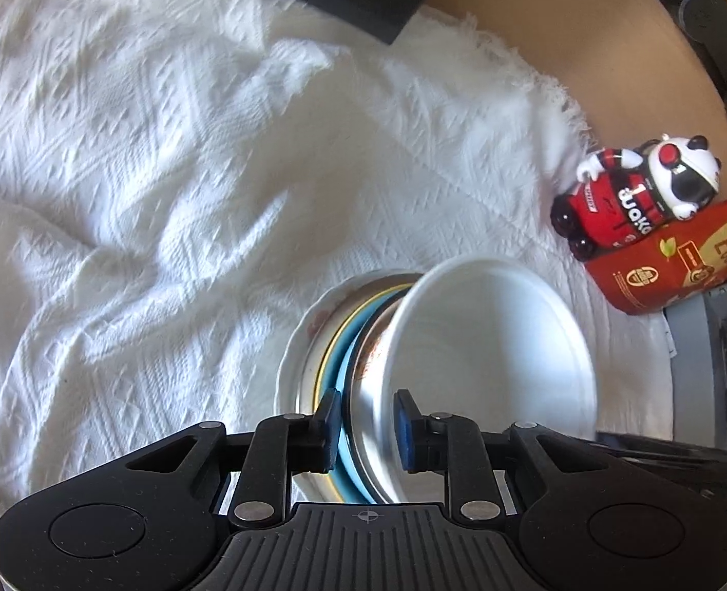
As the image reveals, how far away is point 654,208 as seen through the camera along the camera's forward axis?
34.1 centimetres

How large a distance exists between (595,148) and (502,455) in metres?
0.501

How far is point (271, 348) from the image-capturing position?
0.241 m

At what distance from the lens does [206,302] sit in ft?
0.729

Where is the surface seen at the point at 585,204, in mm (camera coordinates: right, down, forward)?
(276, -116, 413)

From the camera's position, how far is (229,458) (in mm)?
87

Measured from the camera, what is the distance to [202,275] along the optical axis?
0.736 feet

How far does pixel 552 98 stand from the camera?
0.378m

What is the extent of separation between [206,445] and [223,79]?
0.823ft

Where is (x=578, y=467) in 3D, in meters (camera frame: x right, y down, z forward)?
(0.049, 0.039, 0.070)

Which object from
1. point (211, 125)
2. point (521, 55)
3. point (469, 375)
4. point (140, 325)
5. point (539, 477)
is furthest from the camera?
point (521, 55)

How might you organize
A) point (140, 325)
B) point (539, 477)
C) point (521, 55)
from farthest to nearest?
point (521, 55) → point (140, 325) → point (539, 477)

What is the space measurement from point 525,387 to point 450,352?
0.045 m

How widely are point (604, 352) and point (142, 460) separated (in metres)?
0.533

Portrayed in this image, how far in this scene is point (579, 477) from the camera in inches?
2.44

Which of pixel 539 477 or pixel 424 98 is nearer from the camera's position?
pixel 539 477

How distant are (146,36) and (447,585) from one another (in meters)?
0.344

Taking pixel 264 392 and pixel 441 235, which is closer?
pixel 264 392

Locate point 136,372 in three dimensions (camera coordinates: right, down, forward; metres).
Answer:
(-0.137, 0.045, 0.198)

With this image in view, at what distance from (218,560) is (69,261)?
21.7 cm

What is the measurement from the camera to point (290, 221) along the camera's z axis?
26.2 centimetres

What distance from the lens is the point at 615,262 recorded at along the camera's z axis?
0.442 m

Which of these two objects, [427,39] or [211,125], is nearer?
[211,125]
